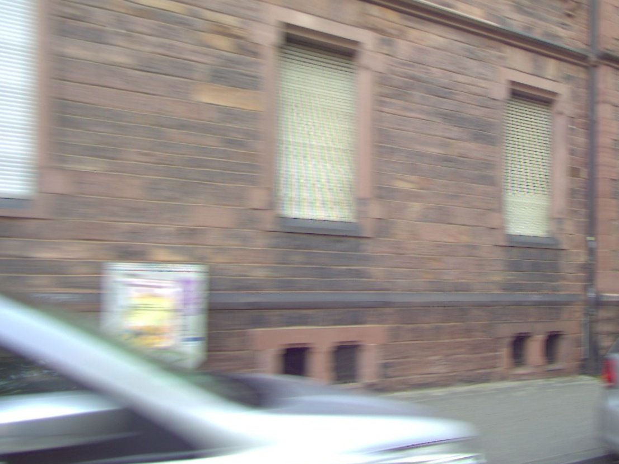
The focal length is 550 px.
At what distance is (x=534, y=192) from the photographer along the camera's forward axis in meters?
7.79

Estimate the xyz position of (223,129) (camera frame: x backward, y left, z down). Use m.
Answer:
(-6.00, 0.86, -1.01)

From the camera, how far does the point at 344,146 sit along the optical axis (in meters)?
6.70

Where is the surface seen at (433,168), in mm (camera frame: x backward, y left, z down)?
(-6919, -1579, -783)

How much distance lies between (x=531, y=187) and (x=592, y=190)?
98 centimetres

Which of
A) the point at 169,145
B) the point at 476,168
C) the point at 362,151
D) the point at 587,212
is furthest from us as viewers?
the point at 587,212

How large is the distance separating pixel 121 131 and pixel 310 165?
6.51ft

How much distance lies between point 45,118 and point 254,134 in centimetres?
187

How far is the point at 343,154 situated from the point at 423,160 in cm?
100

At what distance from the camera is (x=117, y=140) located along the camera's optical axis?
5.60 m

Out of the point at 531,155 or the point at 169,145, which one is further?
the point at 531,155

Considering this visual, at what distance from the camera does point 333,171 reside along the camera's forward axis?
6.63 meters

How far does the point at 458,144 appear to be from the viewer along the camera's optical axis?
23.2ft

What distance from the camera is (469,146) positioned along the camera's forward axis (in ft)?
23.5

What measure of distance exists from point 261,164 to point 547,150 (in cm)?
445

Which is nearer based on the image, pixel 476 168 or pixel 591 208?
pixel 476 168

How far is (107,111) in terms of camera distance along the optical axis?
5.60 m

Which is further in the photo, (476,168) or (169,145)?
(476,168)

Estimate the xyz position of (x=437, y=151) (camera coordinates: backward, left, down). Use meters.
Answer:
(-6.95, -1.63, -0.98)

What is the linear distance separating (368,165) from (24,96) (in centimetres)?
338

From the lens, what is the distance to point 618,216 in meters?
7.88

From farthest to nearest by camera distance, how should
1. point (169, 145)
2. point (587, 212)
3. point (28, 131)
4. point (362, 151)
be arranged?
point (587, 212)
point (362, 151)
point (169, 145)
point (28, 131)

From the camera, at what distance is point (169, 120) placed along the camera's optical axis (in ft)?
19.1
